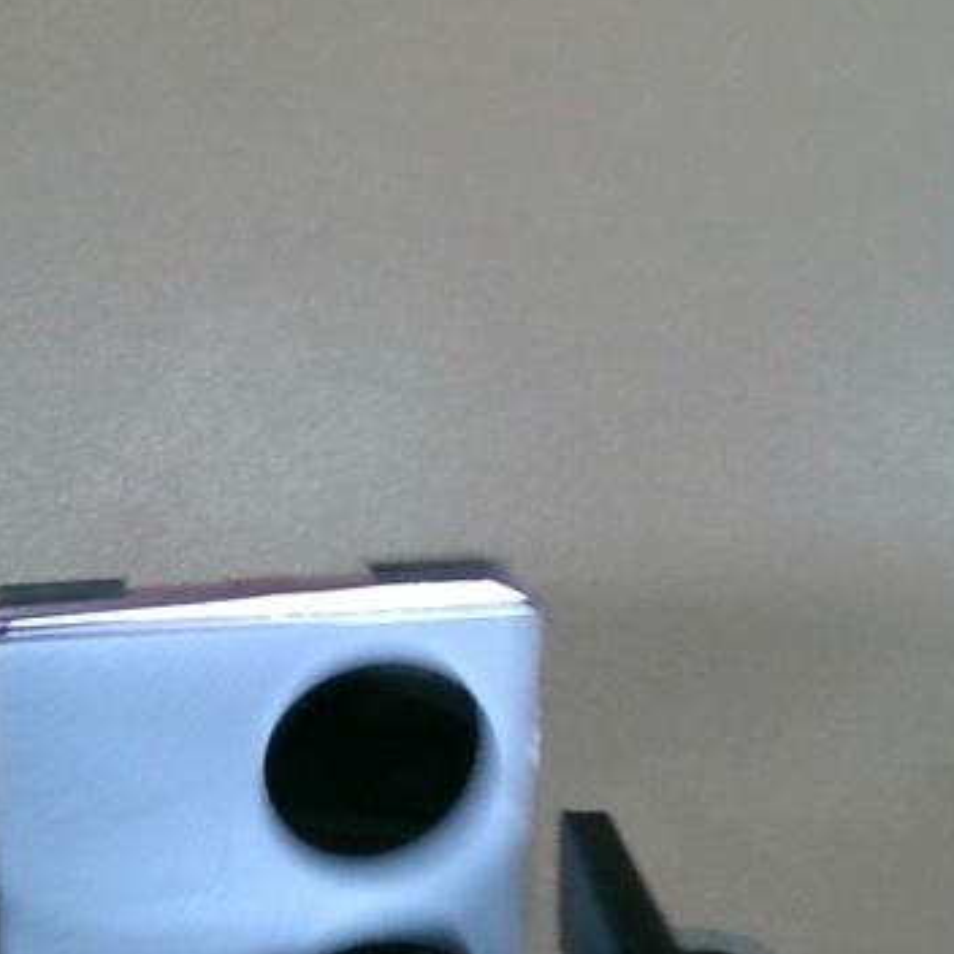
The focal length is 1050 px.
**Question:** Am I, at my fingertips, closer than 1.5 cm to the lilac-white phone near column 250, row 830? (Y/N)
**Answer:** N

